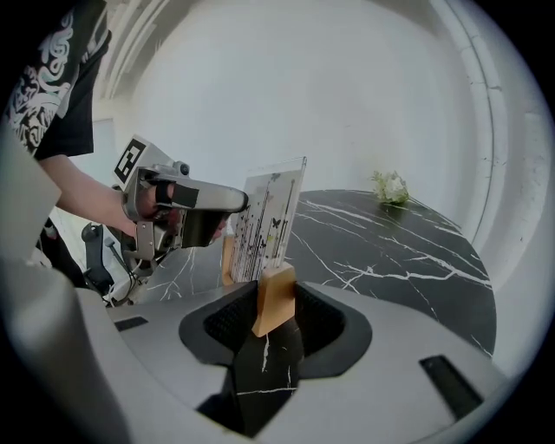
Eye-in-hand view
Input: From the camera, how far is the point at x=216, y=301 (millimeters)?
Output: The z-distance from the camera to the point at x=216, y=301 is 70 millimeters.
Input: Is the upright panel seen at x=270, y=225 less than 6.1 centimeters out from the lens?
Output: Nope
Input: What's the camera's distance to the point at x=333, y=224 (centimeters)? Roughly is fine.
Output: The depth of the point at x=333, y=224 is 31 centimeters.
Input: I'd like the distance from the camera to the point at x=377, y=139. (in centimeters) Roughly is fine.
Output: The depth of the point at x=377, y=139 is 43 centimeters.
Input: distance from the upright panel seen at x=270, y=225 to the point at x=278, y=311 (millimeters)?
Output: The distance from the upright panel seen at x=270, y=225 to the point at x=278, y=311 is 82 millimeters.
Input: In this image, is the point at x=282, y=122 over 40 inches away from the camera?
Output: Nope
